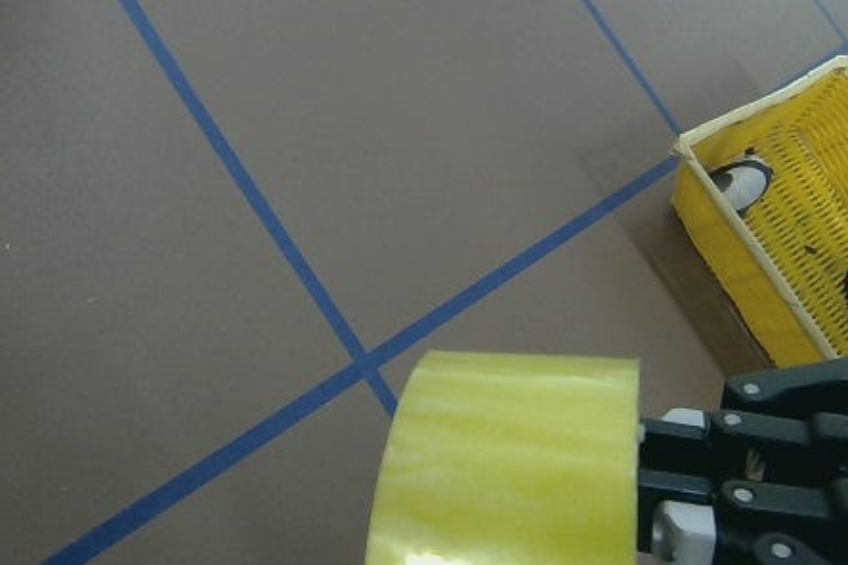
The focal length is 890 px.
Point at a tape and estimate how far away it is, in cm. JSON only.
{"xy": [503, 523], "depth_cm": 17.7}
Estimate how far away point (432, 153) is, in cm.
57.4
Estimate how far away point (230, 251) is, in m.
0.47
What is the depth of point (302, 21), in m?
0.56
